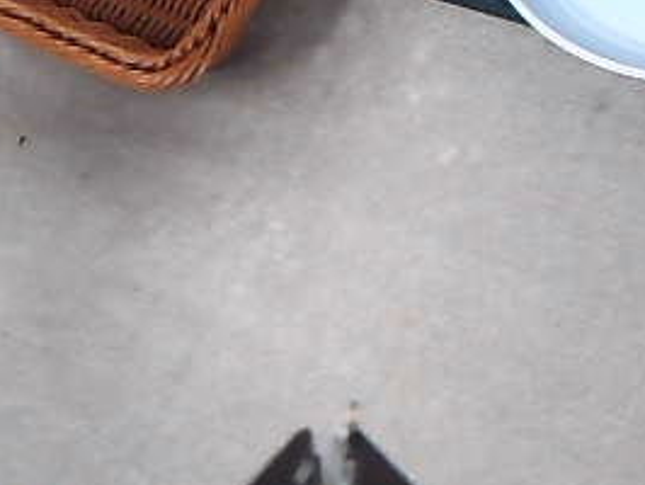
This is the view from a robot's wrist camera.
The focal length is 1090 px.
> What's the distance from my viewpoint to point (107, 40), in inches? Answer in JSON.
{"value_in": 18.3}
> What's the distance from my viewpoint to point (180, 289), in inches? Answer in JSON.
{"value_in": 19.3}
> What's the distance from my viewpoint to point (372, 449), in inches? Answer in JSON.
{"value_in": 4.8}
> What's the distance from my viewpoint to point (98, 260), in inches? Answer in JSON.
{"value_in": 20.0}
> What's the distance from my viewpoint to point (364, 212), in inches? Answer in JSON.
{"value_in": 18.7}
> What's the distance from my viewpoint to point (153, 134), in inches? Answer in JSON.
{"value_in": 20.4}
